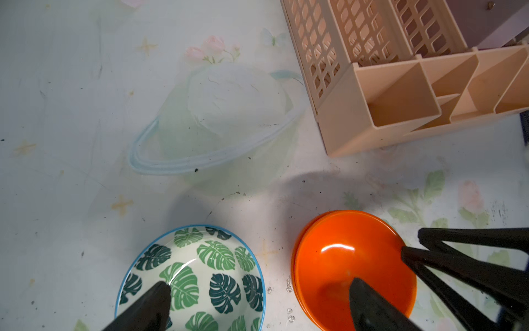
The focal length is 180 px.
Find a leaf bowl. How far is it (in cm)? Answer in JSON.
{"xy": [199, 258], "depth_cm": 20.3}
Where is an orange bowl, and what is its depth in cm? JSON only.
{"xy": [346, 246], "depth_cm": 20.7}
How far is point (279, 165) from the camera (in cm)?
26.0
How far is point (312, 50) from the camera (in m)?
0.26
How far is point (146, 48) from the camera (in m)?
0.27
